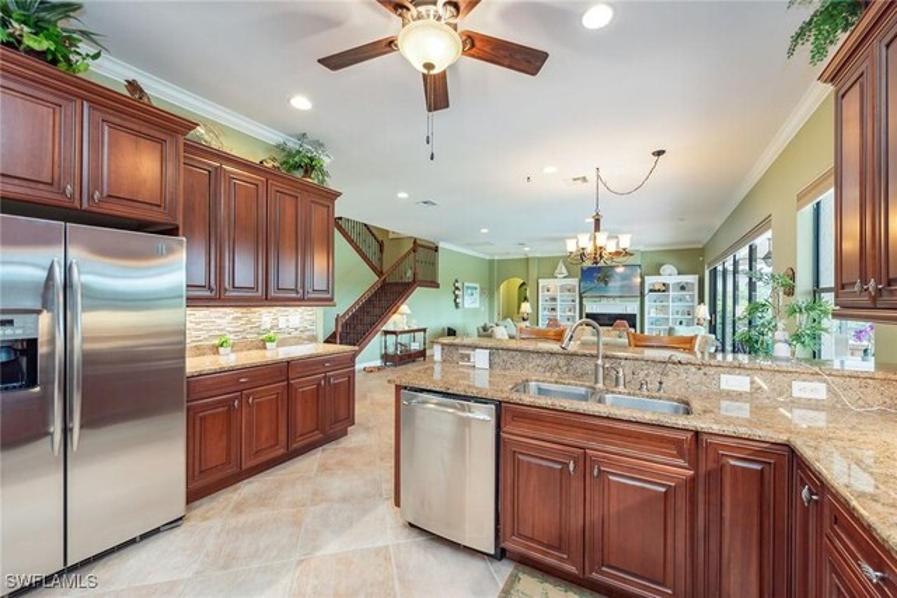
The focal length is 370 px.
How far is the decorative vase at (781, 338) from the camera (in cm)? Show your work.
Edge pixels: (782, 322), (781, 359)
Actual size ≈ 22.1 cm
Size in pixels = sqrt((782 - 781)^2 + (359 - 322)^2) = 37 px
Depth = focal length * actual size / size in pixels = 370 * 22.1 / 37 = 221.0 cm
